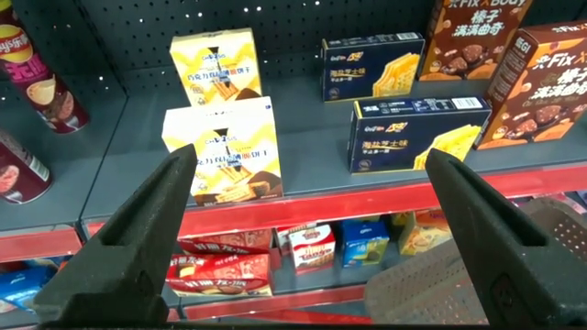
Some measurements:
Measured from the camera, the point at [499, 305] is 8 centimetres away.
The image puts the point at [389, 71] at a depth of 50 centimetres.
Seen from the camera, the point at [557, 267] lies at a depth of 7 centimetres.
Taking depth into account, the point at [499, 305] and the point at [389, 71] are 47 centimetres apart.
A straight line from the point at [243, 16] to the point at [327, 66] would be 17 centimetres long.
